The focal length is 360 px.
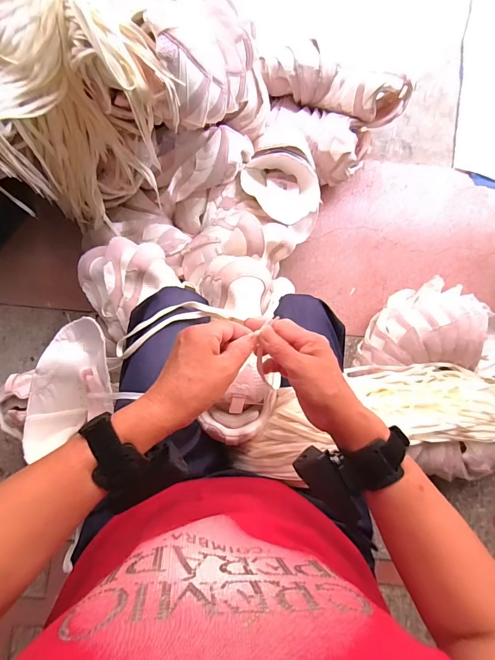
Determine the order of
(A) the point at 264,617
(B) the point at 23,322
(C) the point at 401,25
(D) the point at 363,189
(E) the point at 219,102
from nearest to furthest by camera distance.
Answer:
(A) the point at 264,617, (E) the point at 219,102, (B) the point at 23,322, (D) the point at 363,189, (C) the point at 401,25

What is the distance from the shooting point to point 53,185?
0.716m

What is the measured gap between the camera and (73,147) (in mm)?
656

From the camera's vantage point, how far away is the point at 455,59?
1.111 meters

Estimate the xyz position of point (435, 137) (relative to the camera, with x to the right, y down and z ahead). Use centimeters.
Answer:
(54.4, -55.8, 102.9)

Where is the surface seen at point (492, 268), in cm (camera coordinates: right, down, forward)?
(66.8, -16.8, 97.1)

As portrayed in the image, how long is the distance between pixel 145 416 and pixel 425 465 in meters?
0.726

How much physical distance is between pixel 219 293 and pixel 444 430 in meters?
0.583

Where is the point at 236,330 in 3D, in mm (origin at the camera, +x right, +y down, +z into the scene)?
(-11, 1, 337)

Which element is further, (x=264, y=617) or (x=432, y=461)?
(x=432, y=461)

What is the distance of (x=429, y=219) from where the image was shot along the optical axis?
986 millimetres

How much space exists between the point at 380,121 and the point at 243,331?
76.6 cm

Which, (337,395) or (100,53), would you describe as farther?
(100,53)

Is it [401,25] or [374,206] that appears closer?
[374,206]

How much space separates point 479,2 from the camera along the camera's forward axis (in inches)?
45.89

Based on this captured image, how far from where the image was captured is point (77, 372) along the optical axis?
1.806 ft

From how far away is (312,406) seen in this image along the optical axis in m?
0.318

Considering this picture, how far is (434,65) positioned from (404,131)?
0.906ft

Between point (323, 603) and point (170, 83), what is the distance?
62.9 centimetres

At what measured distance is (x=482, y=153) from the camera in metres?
1.200

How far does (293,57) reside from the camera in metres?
0.807

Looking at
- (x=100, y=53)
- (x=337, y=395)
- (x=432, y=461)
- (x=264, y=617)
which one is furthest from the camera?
(x=432, y=461)

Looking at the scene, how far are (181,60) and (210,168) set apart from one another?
230mm
